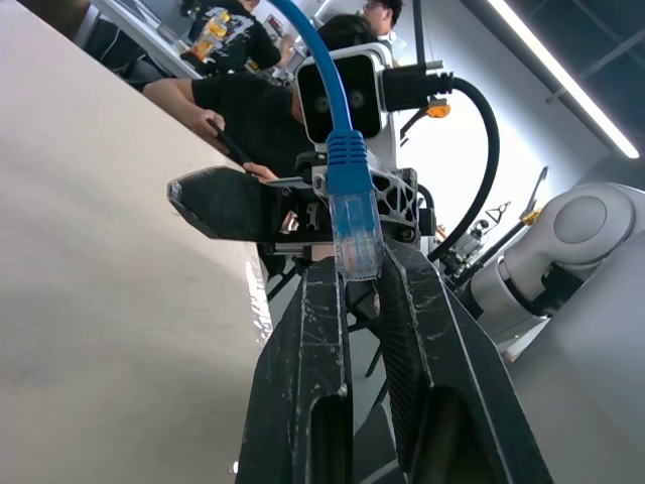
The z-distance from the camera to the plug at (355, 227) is 3.8 inches.
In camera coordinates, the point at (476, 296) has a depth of 12.7 inches.
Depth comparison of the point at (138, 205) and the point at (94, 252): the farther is the point at (138, 205).
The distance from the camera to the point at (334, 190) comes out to 4.0 inches.
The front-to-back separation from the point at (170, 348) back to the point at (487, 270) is 3.0 inches.
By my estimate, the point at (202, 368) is 10.1 inches from the camera.
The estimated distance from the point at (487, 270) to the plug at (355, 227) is 10.4 inches.
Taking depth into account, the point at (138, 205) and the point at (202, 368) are 6.7 inches apart.
